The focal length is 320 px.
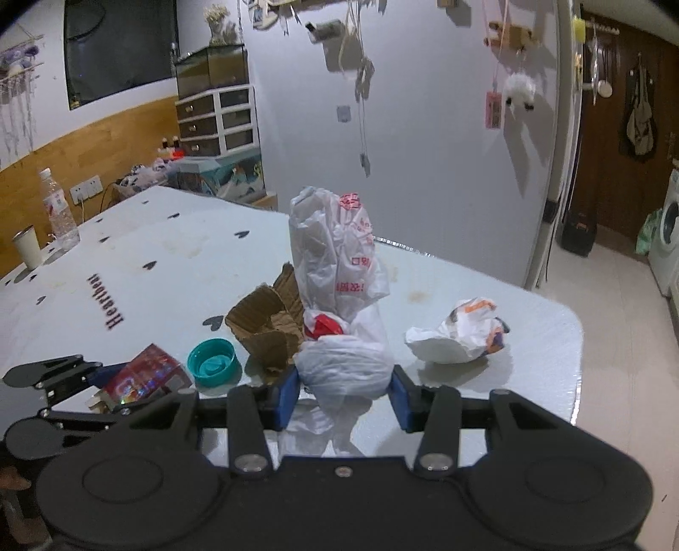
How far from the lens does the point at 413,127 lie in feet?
2.721

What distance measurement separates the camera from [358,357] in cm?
12.7

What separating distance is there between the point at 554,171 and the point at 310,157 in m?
0.860

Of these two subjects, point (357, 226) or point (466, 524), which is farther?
point (357, 226)

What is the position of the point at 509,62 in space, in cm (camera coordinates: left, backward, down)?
(-40.4, -54.9, -57.9)

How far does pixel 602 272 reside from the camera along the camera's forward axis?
64.52 inches

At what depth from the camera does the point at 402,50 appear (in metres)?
0.696

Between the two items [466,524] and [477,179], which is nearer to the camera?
[466,524]

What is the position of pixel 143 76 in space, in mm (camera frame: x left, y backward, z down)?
(1065, -1084, -1137)

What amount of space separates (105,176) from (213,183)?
25.47 inches

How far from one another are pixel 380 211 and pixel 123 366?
986 millimetres

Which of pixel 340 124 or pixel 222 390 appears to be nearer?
pixel 222 390

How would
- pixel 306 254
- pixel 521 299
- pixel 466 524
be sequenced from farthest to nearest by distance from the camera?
pixel 521 299
pixel 306 254
pixel 466 524

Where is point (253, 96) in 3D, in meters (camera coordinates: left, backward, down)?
(0.401, -1.109, -0.837)

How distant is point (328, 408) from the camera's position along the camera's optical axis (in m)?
0.127

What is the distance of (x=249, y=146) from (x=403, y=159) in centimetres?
70.5

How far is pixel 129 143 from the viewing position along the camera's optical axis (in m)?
1.165

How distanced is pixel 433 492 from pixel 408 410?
4.9 centimetres

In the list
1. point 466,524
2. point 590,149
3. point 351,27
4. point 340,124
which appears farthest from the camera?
point 590,149

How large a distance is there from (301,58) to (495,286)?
1.049 meters

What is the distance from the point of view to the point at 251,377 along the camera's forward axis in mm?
278

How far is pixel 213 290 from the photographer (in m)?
0.393

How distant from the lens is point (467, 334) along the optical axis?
0.841ft
